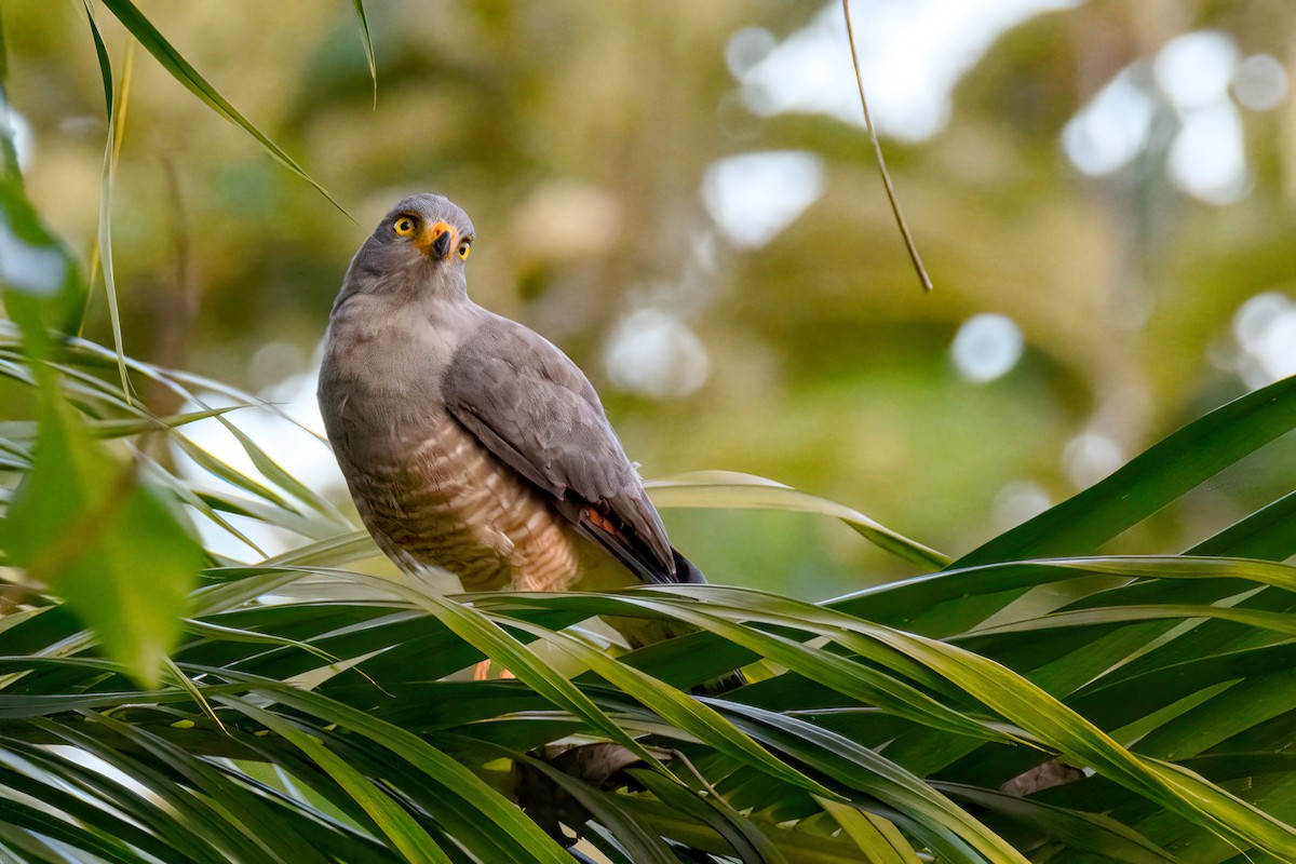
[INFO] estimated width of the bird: 0.146 metres
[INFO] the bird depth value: 1.052 metres
